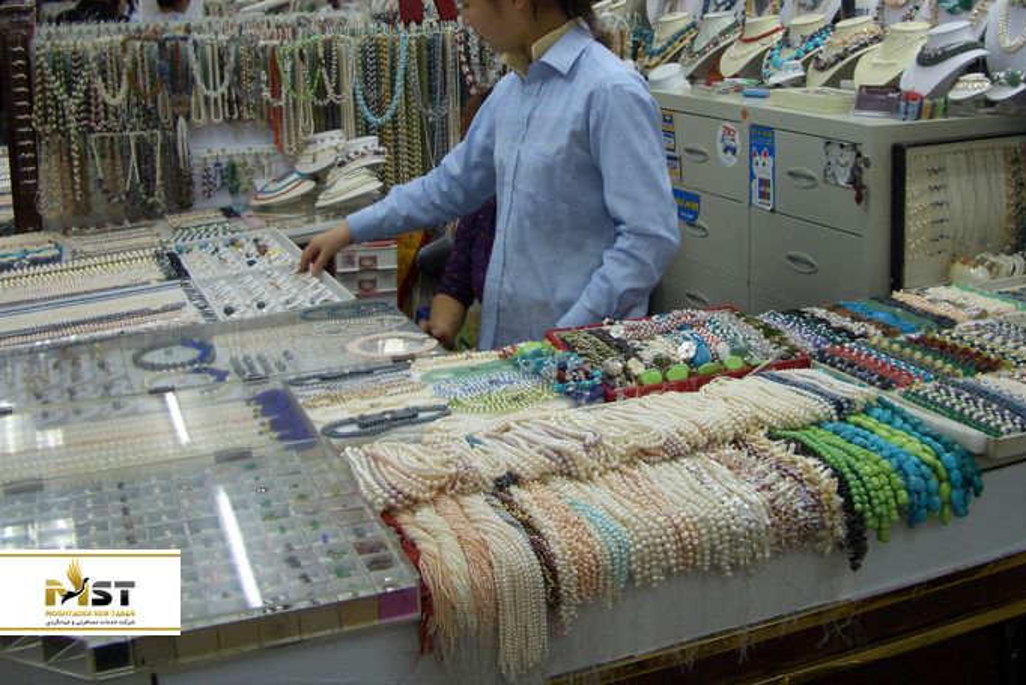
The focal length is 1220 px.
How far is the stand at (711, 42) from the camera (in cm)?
330.0
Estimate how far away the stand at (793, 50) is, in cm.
340.1
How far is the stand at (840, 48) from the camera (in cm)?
324.0
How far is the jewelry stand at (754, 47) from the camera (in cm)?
320.0
